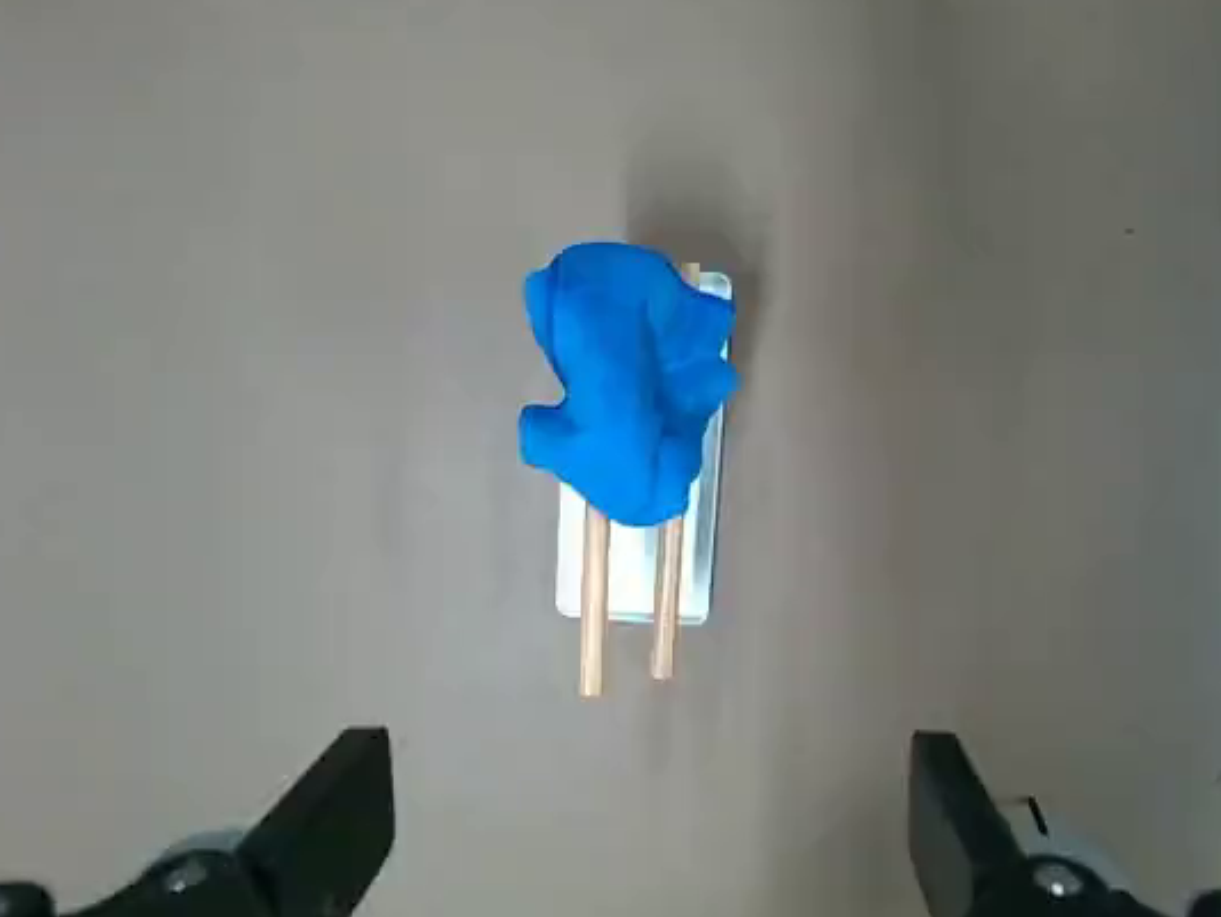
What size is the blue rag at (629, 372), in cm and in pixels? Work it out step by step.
Real size: about 13.5 cm
Opposite edges: (622, 522), (636, 248)
Size in the image = sqrt((636 - 622)^2 + (522 - 248)^2) = 274 px
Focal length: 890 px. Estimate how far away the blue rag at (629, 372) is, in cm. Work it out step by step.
Depth = focal length * real size / size in the image = 890 * 13.5 / 274 = 43.9 cm
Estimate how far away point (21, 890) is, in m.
0.095
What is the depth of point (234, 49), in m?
0.570
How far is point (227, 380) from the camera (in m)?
0.601
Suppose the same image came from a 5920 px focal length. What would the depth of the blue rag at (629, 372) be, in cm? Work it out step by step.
Depth = focal length * real size / size in the image = 5920 * 13.5 / 274 = 291.7 cm
